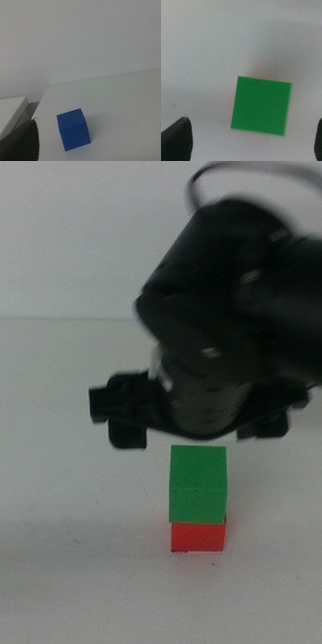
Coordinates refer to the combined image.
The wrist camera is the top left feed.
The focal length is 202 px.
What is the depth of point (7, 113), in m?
0.54
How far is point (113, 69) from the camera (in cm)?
63.7
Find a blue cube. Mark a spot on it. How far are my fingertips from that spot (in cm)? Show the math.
Where the fingertips would meet: at (101, 130), depth ≈ 11.9 cm
Blue cube: at (73, 129), depth ≈ 35.9 cm
Ahead = object depth − fingertip depth = 35.9 − 11.9 = 24.0 cm
Right of the fingertips ≈ -4.3 cm
Down from the fingertips ≈ 5.6 cm
Straight-line distance = √(ahead² + right² + down²) = √(24.0² + (-4.3)² + 5.6²) = 25.0 cm
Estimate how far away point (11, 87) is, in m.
0.67
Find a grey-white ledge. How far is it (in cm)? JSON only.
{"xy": [18, 118], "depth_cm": 55.3}
